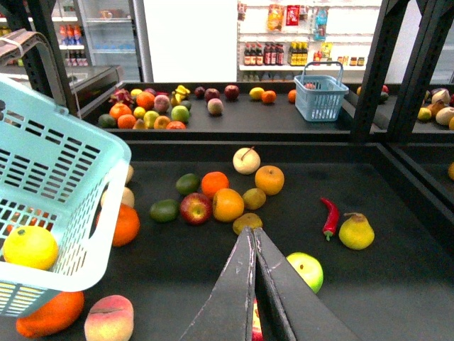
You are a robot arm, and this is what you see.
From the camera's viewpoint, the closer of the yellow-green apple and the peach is the peach.
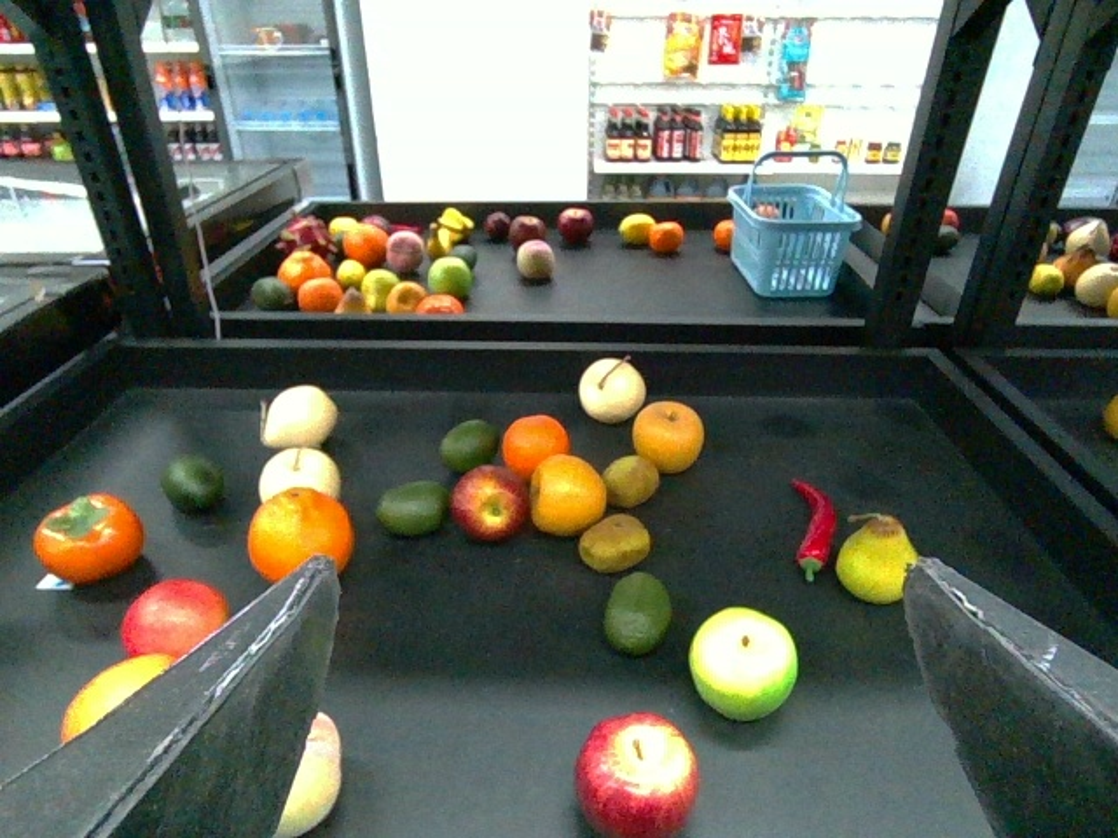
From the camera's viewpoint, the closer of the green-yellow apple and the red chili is the green-yellow apple.
